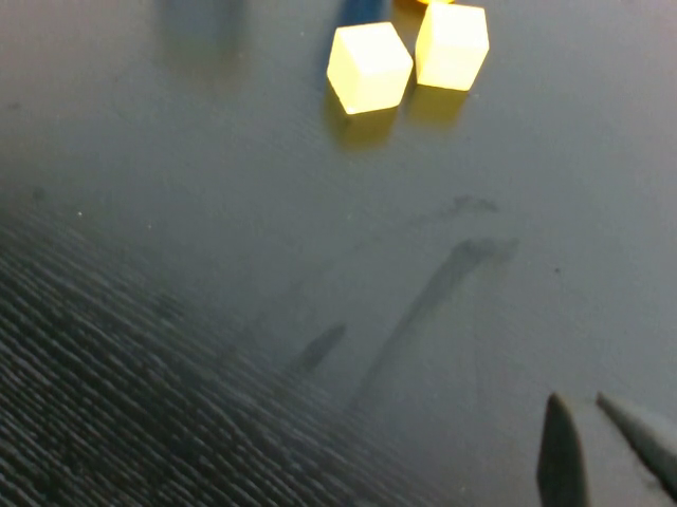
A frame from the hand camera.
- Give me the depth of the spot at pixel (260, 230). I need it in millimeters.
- Around 330 millimeters.
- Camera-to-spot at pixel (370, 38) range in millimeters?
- Around 374 millimeters.
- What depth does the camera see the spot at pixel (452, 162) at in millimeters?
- Around 382 millimeters.
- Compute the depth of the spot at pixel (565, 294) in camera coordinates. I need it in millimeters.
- Around 351 millimeters.
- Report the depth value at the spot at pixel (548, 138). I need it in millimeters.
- Around 409 millimeters.
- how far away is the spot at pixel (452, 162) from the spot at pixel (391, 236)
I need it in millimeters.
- Around 69 millimeters.
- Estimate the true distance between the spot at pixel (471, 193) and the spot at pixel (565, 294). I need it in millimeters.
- Around 77 millimeters.
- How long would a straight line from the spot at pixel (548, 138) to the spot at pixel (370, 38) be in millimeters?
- Around 131 millimeters.
